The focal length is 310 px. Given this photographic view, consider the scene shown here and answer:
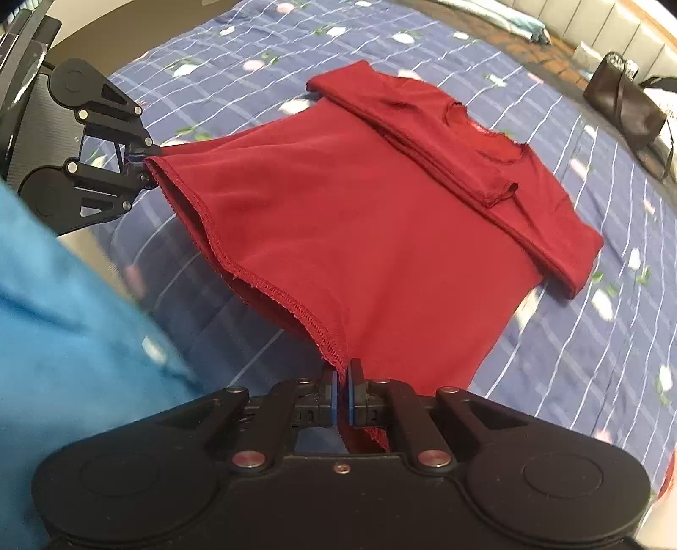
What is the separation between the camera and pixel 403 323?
0.987 feet

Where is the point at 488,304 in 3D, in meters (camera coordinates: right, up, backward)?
(0.158, -0.014, -0.319)

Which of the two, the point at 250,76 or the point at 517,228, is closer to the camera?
the point at 517,228

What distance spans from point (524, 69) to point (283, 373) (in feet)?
3.052

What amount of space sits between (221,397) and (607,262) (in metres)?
0.562

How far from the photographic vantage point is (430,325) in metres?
0.303

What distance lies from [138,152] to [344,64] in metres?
0.505

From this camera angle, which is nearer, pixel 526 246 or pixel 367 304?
pixel 367 304

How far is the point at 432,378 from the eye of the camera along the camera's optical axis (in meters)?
0.274

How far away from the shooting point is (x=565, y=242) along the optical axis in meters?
0.354

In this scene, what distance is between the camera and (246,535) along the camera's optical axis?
3.6 cm

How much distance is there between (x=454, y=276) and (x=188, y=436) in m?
0.309

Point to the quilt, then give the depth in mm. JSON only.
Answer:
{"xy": [593, 339], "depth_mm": 330}

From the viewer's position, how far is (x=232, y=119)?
421mm

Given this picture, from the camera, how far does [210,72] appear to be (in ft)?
1.586

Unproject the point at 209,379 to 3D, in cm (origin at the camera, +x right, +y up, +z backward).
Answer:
(-13.4, -8.8, -29.1)

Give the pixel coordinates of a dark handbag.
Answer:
[626,110]

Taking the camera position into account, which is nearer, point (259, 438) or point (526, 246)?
point (259, 438)

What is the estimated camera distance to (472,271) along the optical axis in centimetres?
32.9
